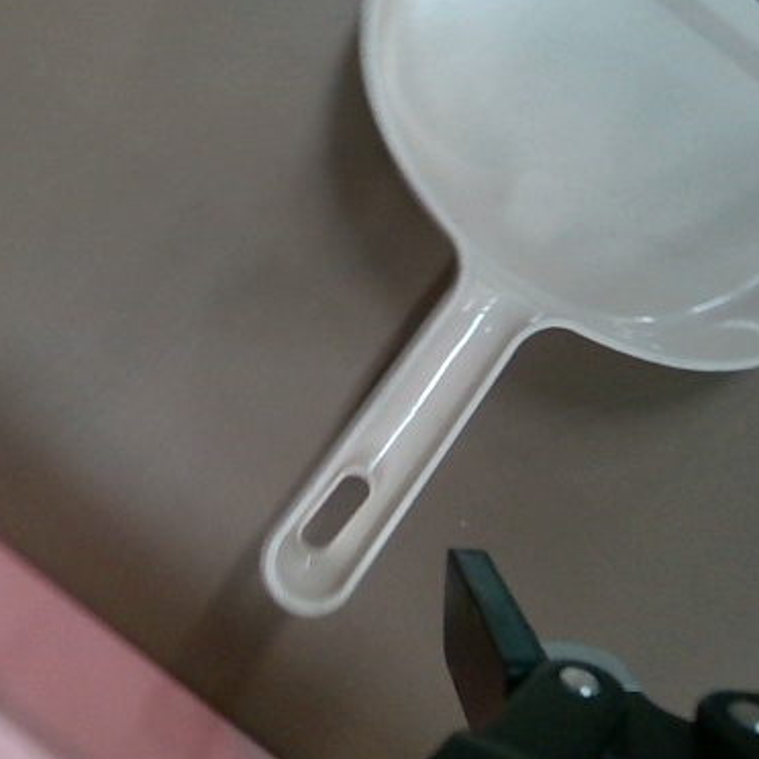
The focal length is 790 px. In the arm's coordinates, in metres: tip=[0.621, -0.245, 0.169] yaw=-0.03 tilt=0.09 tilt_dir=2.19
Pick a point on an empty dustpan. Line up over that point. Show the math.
Empty dustpan: pixel (623, 145)
Going straight down, the gripper lands at: (262, 436)
Offset right in the image ≈ 0.150 m
Offset up in the image ≈ 0.119 m
Image right, in the arm's axes = (cos(yaw), sin(yaw)) = (cos(-0.03), sin(-0.03)) = (1.000, -0.030)
Image up, in the arm's axes = (-sin(yaw), cos(yaw)) = (0.030, 1.000)
Move = offset right × image right + offset up × image up = 0.150 × (1.000, -0.030) + 0.119 × (0.030, 1.000) = (0.154, 0.114) m
Target = tip + move = (0.621, -0.245) + (0.154, 0.114) = (0.775, -0.131) m
Length of the move = √(0.154² + 0.114²) = 0.192 m
Lined up to begin with (within 0.02 m)? 0.192 ≥ 0.02, so no
